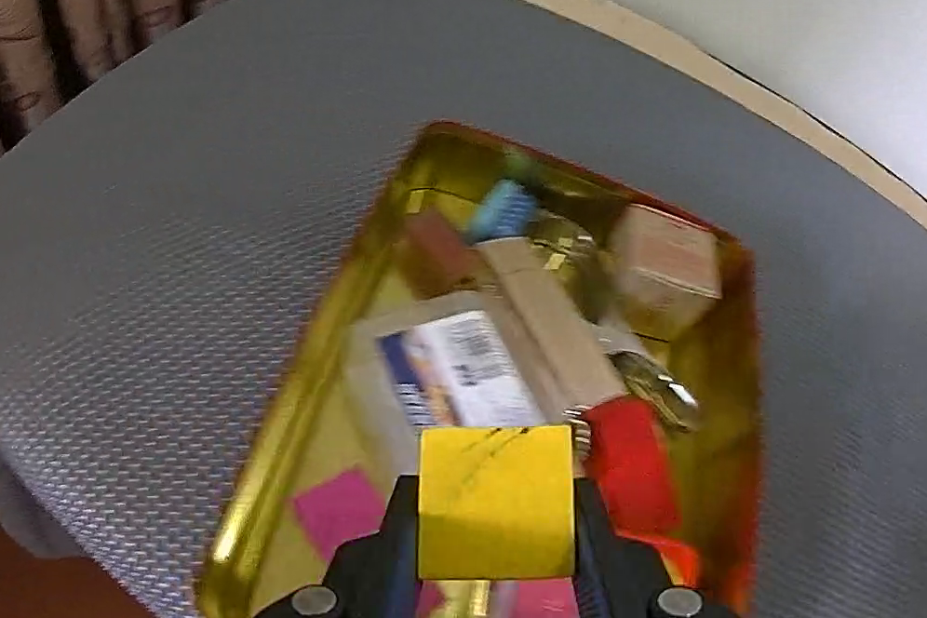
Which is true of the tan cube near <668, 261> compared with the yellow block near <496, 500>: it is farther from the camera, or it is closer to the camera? Farther
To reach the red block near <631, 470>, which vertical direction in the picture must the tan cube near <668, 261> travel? Down
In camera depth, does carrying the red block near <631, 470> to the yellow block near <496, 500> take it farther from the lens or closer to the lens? Closer
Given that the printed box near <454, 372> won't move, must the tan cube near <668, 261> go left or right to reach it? Left
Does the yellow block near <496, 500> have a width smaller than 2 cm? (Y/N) N
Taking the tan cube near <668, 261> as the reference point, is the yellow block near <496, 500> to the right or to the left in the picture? Left
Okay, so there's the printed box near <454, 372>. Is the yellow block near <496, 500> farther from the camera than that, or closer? Closer
